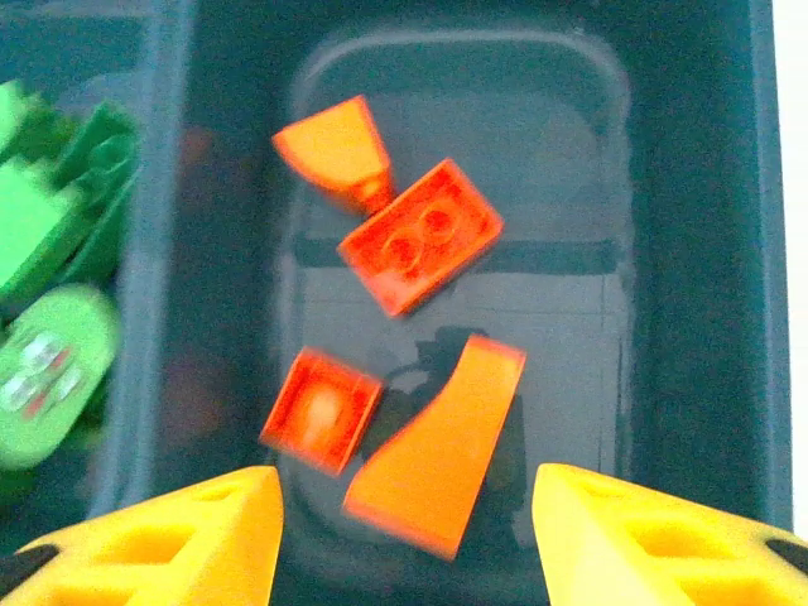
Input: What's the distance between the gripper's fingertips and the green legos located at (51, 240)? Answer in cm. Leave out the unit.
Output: 16.2
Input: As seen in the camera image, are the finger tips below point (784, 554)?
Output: no
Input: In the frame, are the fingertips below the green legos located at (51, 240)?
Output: yes
